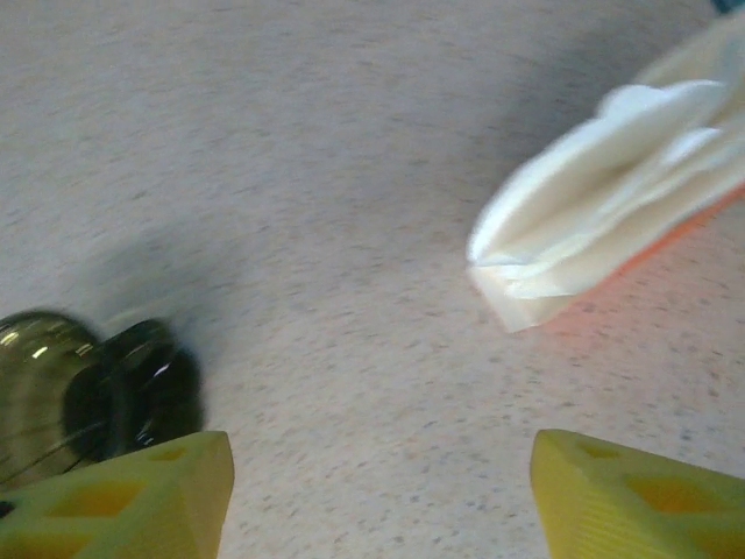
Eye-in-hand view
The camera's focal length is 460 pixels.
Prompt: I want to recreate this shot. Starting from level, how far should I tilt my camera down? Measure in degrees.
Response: 74 deg

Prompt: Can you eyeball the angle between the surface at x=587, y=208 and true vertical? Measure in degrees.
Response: 17 deg

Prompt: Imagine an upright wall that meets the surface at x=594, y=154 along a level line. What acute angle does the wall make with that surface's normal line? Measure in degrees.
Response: 73 deg

